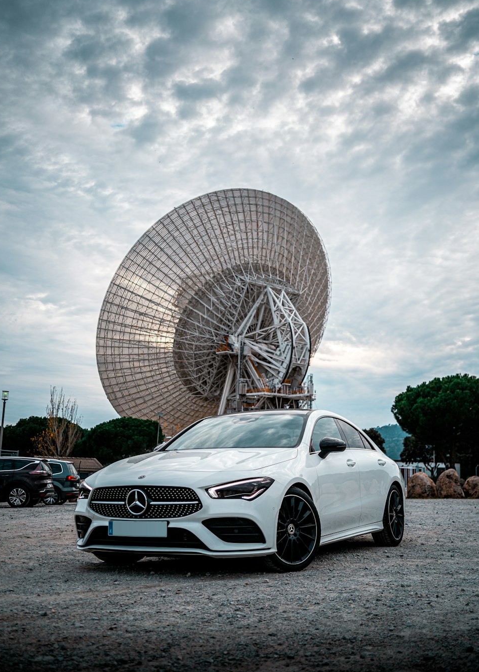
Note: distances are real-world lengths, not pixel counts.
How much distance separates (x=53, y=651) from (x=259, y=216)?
34.6m

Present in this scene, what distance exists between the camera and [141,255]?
3520 cm

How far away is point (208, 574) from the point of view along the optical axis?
19.1 ft

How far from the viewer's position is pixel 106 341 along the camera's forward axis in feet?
122

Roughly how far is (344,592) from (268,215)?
1307 inches

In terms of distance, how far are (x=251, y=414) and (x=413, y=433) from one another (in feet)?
168

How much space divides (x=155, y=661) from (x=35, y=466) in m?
16.5

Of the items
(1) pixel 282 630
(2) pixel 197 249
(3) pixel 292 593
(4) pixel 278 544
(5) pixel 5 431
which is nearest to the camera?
(1) pixel 282 630

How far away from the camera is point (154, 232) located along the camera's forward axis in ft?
115

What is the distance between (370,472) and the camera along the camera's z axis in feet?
25.5

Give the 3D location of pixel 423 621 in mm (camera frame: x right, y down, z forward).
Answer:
(1072, 1665, 3968)

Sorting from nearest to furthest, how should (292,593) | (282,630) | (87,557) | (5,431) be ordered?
(282,630) < (292,593) < (87,557) < (5,431)

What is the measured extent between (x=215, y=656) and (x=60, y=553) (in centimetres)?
485

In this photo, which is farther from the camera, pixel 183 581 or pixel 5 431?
pixel 5 431

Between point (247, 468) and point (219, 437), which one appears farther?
point (219, 437)

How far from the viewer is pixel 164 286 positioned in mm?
35767

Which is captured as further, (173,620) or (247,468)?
(247,468)

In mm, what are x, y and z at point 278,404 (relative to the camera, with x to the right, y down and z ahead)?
(2169, 3817, 38163)

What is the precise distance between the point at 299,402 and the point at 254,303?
618 centimetres

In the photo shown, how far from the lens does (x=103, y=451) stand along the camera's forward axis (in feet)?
209

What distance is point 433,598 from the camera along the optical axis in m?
4.72

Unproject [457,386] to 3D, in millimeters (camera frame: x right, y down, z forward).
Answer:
(17691, 4094, 55257)

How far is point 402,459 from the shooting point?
77.1m
